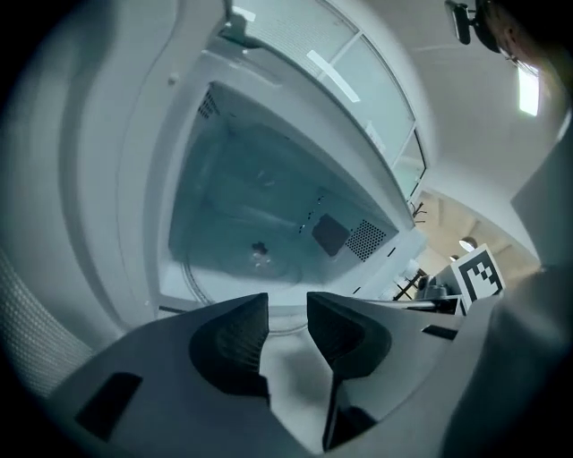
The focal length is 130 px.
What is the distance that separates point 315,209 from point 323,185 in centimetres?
7.0

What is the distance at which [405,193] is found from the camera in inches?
58.37

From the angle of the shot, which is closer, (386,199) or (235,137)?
(386,199)

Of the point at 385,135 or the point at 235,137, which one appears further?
the point at 385,135

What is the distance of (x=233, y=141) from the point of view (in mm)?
242

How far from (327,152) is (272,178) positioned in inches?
9.64

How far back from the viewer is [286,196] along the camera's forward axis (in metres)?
0.357

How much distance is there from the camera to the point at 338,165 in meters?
0.102

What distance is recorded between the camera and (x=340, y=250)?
0.898ft

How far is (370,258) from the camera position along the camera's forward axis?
22.0 centimetres

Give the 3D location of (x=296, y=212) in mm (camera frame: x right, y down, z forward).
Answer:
(28, -43, 393)

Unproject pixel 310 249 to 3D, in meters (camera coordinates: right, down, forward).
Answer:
(0.060, 0.058, 0.346)

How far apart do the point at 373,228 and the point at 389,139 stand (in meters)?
1.329

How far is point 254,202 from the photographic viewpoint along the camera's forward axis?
33.5cm

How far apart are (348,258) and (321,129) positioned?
238 mm

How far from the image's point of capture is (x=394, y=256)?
20.6 cm

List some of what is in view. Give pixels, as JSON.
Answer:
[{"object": "turntable plate", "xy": [235, 262]}]

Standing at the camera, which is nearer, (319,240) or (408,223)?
(408,223)
